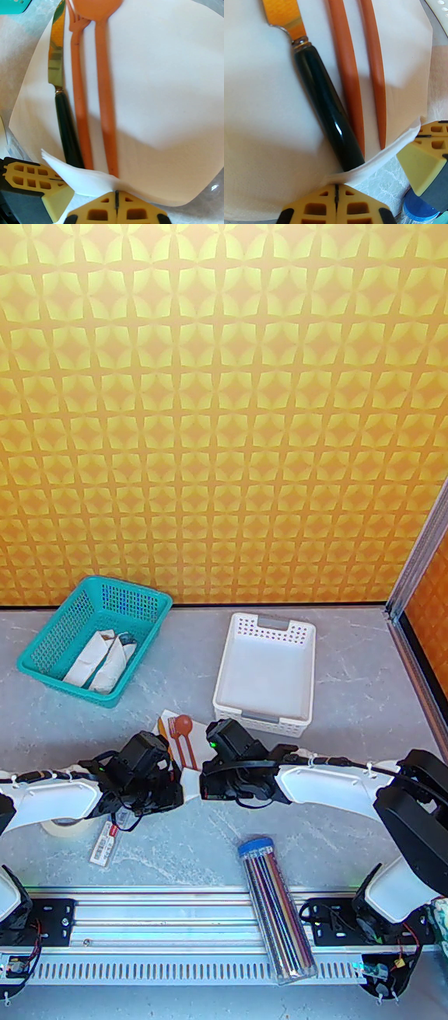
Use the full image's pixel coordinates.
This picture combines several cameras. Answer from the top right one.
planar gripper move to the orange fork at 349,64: 0.014 m right, 0.070 m up
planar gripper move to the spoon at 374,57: 0.030 m right, 0.072 m up
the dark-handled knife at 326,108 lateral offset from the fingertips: 0.003 m right
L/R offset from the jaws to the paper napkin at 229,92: 0.035 m left
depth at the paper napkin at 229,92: 0.049 m
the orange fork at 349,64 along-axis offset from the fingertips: 0.013 m
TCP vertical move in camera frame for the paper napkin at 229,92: up
